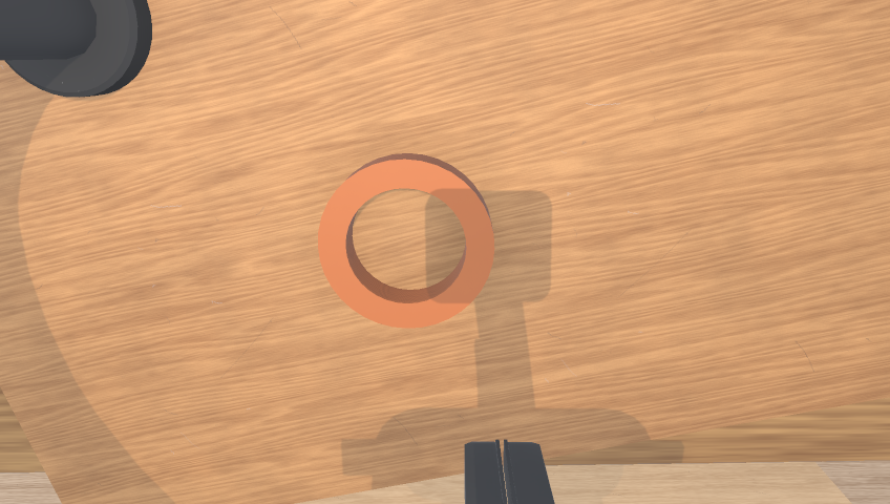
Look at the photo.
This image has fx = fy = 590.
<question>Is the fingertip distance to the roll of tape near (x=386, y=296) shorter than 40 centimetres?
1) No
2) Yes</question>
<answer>2</answer>
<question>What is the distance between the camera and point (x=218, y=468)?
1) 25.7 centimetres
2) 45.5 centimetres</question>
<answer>2</answer>
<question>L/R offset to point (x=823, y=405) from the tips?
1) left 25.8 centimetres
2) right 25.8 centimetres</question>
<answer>2</answer>
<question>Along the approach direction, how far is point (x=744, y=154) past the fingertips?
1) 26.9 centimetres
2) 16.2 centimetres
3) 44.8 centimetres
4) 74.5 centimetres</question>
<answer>1</answer>
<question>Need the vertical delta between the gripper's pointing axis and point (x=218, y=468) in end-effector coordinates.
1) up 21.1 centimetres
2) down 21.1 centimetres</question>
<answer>2</answer>
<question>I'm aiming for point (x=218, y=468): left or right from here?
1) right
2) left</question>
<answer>2</answer>
